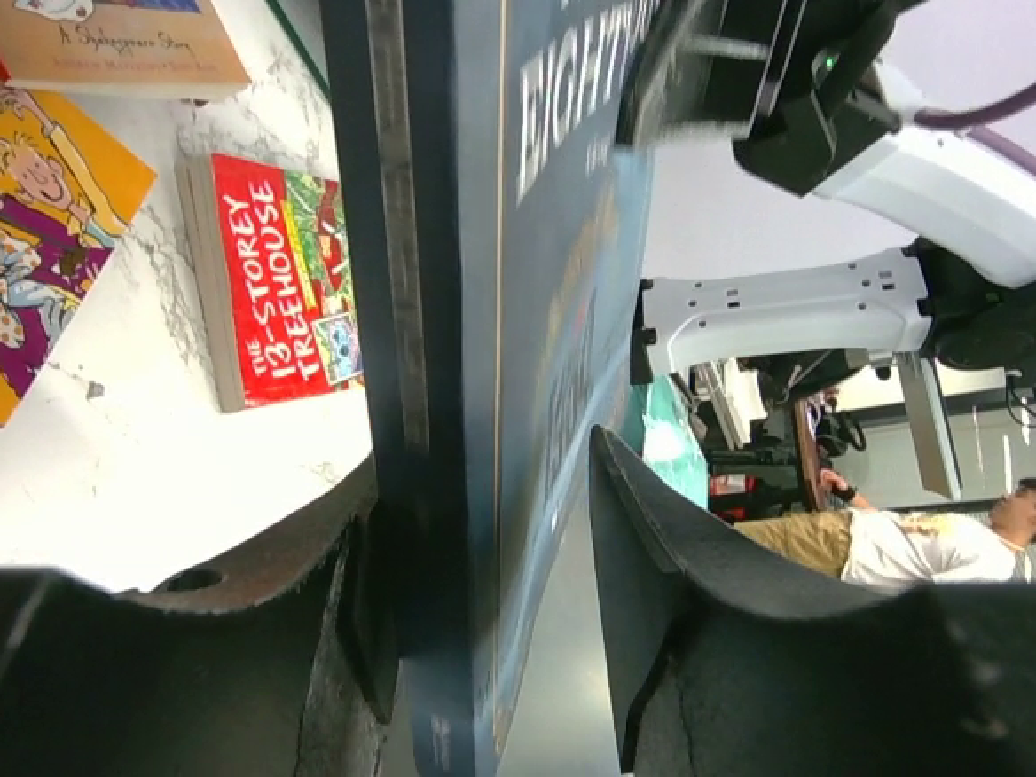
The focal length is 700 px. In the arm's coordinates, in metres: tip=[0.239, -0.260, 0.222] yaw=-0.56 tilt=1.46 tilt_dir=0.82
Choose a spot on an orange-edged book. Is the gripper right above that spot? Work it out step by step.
Orange-edged book: at (87, 9)
Going straight down, the gripper lands at: (502, 440)
Gap right in the image ~ -0.045 m
Gap up in the image ~ 0.215 m
Image right, in the arm's axes = (cos(yaw), sin(yaw)) = (cos(-0.56), sin(-0.56)) = (0.847, -0.531)
Image up, in the arm's axes = (-sin(yaw), cos(yaw)) = (0.531, 0.847)
Move = gap right * image right + gap up * image up = -0.045 * (0.847, -0.531) + 0.215 * (0.531, 0.847) = (0.076, 0.206) m
Target = tip + move = (0.239, -0.260) + (0.076, 0.206) = (0.315, -0.054) m
Distance to move = sqrt(0.076**2 + 0.206**2) = 0.220 m
Lined up (within 0.02 m)? 0.220 >= 0.02, so no
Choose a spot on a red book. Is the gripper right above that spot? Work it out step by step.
Red book: at (265, 226)
Going straight down, the gripper lands at: (502, 440)
Gap right in the image ~ 0.070 m (measured parallel to the ground, though from here the point appears left of the landing spot)
Gap up in the image ~ 0.178 m
Image right, in the arm's axes = (cos(yaw), sin(yaw)) = (cos(-0.56), sin(-0.56)) = (0.847, -0.531)
Image up, in the arm's axes = (-sin(yaw), cos(yaw)) = (0.531, 0.847)
Move = gap right * image right + gap up * image up = 0.070 * (0.847, -0.531) + 0.178 * (0.531, 0.847) = (0.154, 0.114) m
Target = tip + move = (0.239, -0.260) + (0.154, 0.114) = (0.393, -0.146) m
Distance to move = sqrt(0.154**2 + 0.114**2) = 0.192 m
Lined up (within 0.02 m)? 0.192 >= 0.02, so no
